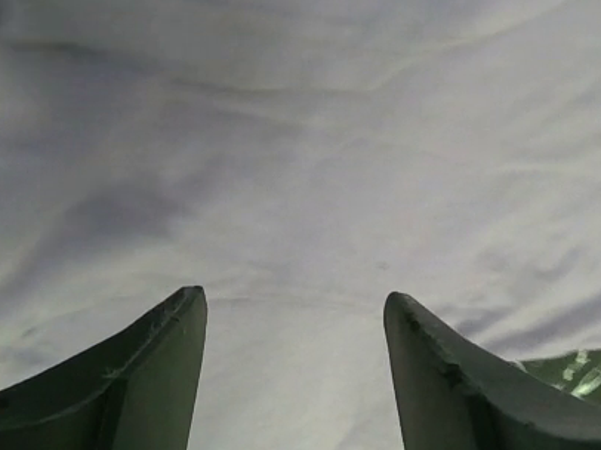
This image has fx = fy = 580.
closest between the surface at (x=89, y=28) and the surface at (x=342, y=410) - The surface at (x=89, y=28).
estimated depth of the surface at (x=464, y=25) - 183 millimetres.
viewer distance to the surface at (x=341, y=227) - 209 millimetres.
